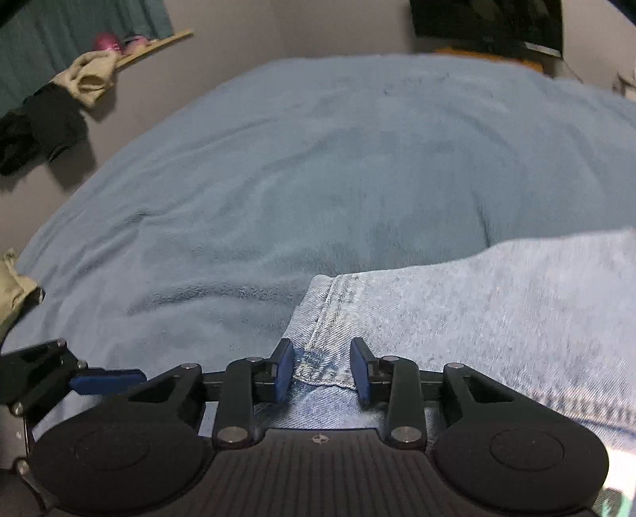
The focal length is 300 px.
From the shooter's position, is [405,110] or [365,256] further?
[405,110]

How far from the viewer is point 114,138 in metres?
1.314

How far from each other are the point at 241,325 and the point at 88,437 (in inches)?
5.63

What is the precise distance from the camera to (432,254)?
0.636 feet

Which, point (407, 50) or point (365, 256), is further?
point (407, 50)

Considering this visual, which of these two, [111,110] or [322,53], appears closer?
[111,110]

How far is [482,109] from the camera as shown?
346 millimetres

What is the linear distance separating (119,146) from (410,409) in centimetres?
197.2

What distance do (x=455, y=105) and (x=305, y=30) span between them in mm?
2031

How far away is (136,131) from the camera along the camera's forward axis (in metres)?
1.403

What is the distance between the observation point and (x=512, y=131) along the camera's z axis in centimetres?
29.5

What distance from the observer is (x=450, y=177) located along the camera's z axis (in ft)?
0.816

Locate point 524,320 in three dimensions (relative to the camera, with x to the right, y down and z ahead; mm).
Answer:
(98, 20, 118)

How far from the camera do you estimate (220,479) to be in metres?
0.047

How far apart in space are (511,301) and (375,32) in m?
2.041

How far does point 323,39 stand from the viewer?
1.623 meters

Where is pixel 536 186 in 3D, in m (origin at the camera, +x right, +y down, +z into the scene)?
(0.205, -0.088, 0.218)

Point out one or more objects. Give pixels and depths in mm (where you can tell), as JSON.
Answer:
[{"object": "blanket", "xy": [318, 179]}, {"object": "jeans", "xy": [456, 318], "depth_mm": 131}]
